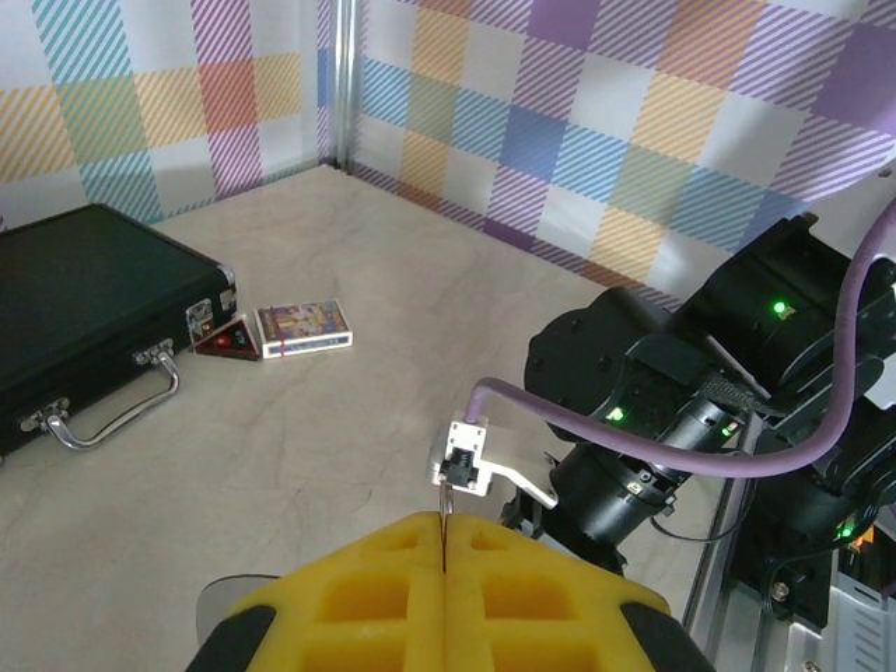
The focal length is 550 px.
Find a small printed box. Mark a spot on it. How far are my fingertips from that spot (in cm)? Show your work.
Where the fingertips would meet: pixel (444, 545), depth ≈ 9.3 cm
Small printed box: pixel (300, 328), depth ≈ 54.8 cm
Forward = object depth − fingertip depth = 54.8 − 9.3 = 45.5 cm
Right of the fingertips ≈ -14.0 cm
Down from the fingertips ≈ -4.5 cm
Straight-line distance = √(forward² + right² + down²) = √(45.5² + (-14.0)² + (-4.5)²) = 47.8 cm
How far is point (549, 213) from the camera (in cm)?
82.3
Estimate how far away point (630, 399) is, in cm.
24.1
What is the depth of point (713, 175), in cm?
67.5
